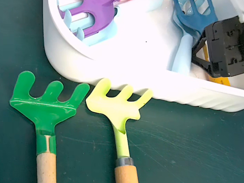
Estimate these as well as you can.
[INFO] the storage box near [145, 77] to point [112, 68] straight line: 39 mm
[INFO] distance from point [219, 32] to point [227, 27]: 10 mm
[INFO] measured distance point [123, 58] to point [219, 135]: 168 mm
[INFO] greater camera distance (the storage box near [145, 77], point [219, 32]): Point [219, 32]
